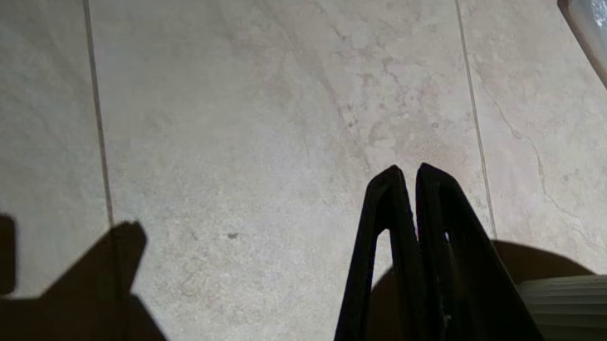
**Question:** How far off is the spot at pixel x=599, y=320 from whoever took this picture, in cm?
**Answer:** 28.2 cm

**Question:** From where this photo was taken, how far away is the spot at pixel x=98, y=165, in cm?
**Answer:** 35.8 cm

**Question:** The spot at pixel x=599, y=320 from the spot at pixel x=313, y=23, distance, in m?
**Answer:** 0.294 m

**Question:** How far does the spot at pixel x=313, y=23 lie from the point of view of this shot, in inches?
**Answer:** 17.0 in

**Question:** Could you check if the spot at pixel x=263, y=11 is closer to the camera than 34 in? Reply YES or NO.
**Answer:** YES

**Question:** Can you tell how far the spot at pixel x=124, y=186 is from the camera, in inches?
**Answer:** 14.2 in

